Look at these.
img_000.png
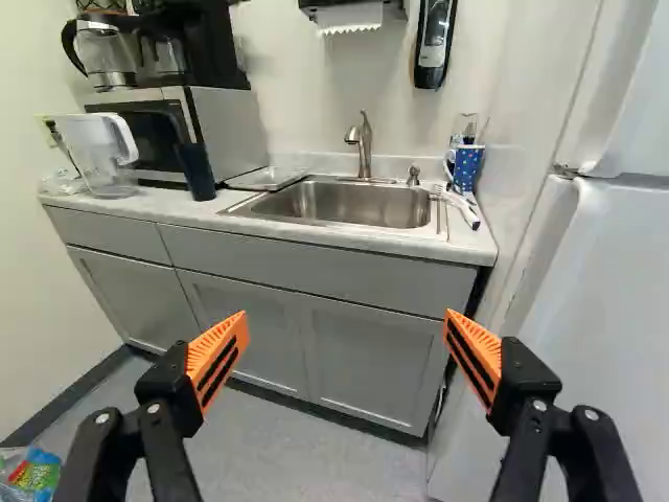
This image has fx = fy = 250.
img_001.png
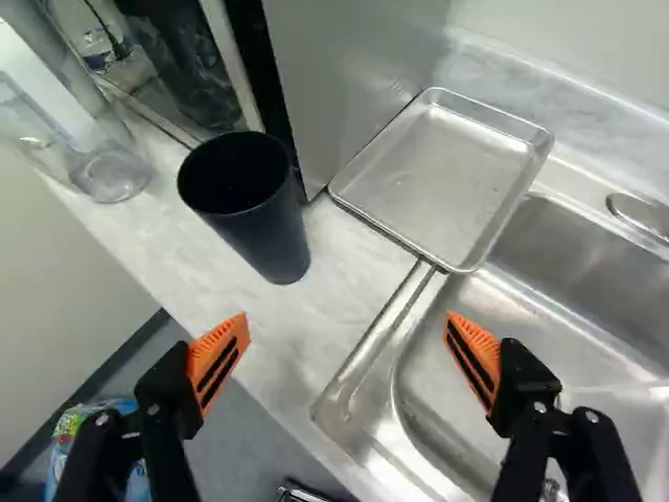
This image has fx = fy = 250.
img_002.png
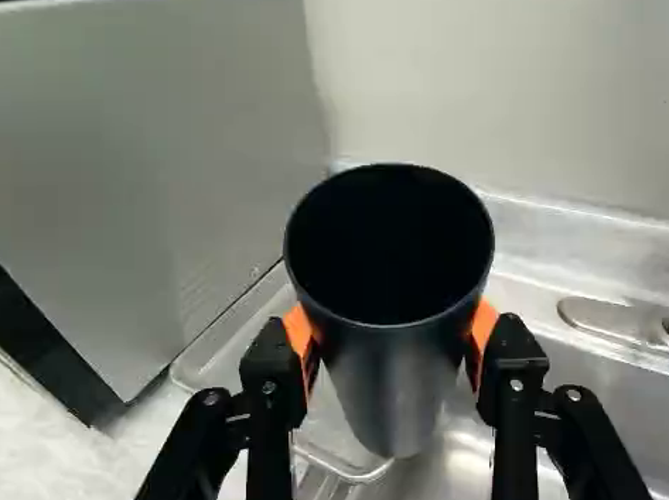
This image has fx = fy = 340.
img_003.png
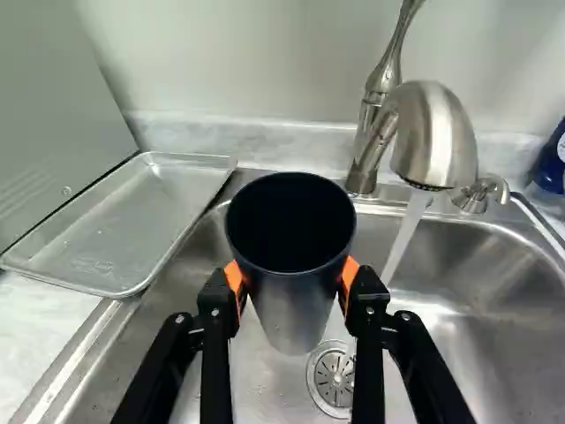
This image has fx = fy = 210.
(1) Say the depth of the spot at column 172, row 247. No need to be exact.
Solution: Approx. 278 millimetres
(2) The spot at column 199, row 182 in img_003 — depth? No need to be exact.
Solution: Approx. 435 millimetres
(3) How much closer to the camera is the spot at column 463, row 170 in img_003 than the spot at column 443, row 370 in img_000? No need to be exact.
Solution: 568 millimetres
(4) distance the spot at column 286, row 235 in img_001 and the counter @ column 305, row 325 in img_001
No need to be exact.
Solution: Approx. 134 millimetres
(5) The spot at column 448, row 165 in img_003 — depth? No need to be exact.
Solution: Approx. 129 millimetres
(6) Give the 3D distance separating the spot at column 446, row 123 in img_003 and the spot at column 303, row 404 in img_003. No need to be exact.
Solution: Approx. 433 millimetres
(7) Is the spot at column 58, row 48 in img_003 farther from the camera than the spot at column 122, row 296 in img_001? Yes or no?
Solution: No
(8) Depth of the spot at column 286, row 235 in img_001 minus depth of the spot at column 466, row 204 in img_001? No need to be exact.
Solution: Approx. -146 millimetres
